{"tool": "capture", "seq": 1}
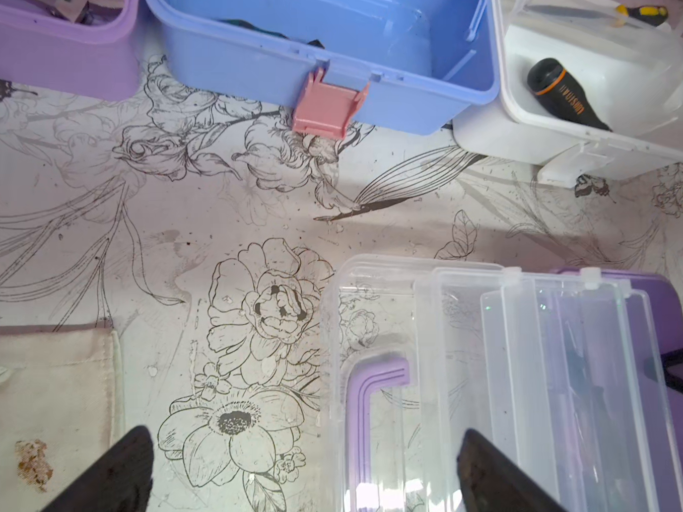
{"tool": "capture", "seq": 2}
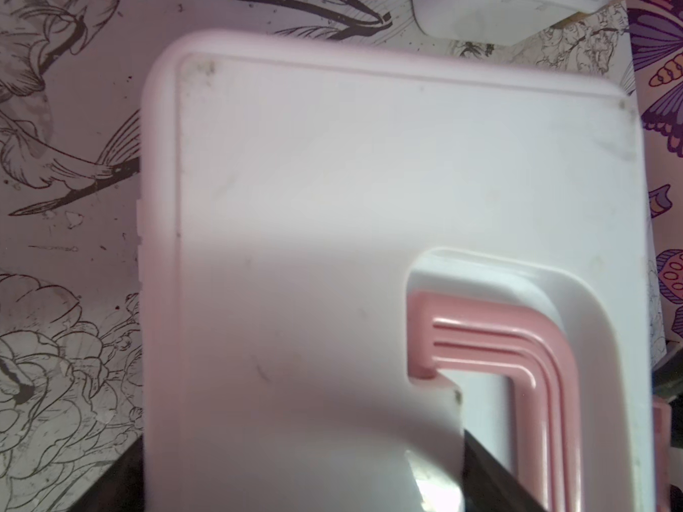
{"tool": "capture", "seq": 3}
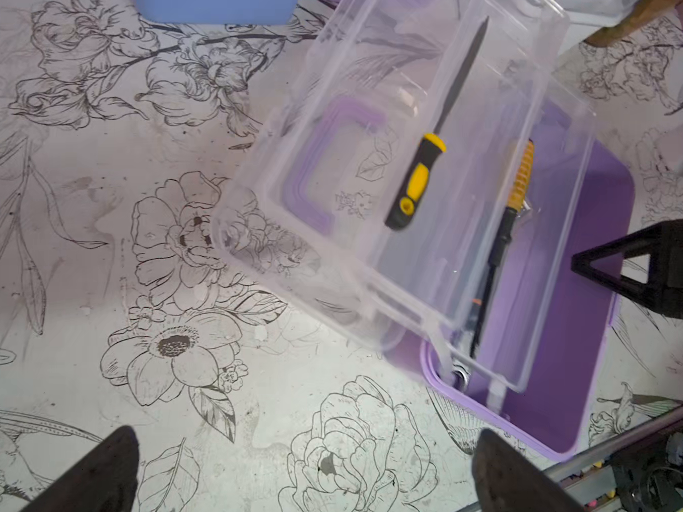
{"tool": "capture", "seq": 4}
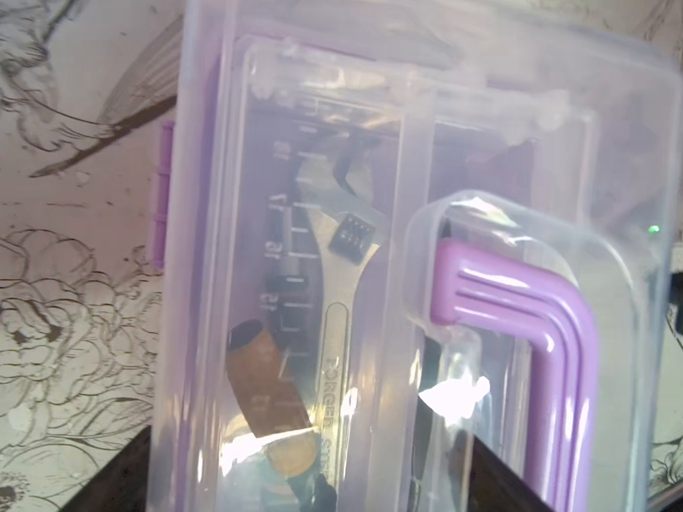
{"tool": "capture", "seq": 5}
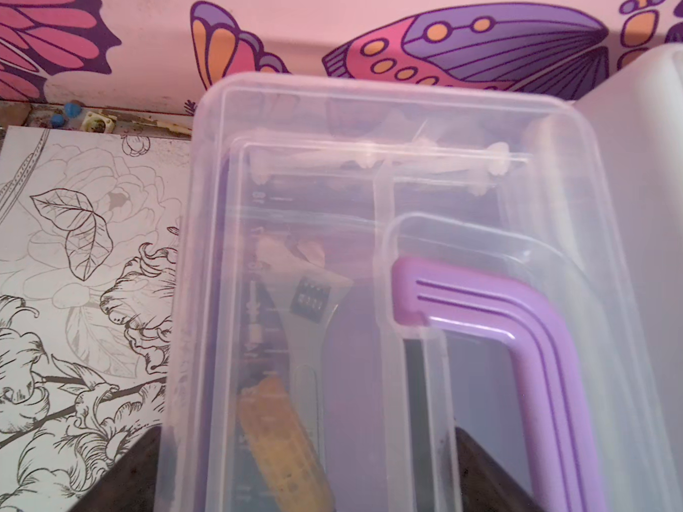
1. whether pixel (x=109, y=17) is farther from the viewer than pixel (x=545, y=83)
No.
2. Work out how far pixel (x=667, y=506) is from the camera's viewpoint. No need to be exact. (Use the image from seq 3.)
396 mm.
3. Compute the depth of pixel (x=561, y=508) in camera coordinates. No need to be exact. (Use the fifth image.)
113 mm.
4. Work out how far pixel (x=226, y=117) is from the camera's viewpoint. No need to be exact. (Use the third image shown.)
286 mm.
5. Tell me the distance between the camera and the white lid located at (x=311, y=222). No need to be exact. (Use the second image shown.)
75 mm.
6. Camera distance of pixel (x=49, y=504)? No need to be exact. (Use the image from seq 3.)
63 mm.
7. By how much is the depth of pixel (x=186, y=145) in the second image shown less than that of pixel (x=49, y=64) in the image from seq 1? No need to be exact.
128 mm.
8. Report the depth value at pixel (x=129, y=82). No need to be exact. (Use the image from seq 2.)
163 mm.
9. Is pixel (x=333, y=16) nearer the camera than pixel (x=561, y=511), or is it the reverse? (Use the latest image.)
Pixel (x=561, y=511).
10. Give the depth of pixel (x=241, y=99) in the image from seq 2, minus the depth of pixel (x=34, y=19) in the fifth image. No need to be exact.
-124 mm.
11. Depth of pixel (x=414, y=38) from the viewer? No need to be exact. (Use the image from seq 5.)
222 mm.
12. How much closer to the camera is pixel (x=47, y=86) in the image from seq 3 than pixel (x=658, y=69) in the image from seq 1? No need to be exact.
176 mm.
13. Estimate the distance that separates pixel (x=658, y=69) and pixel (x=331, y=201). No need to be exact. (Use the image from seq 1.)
408 mm.
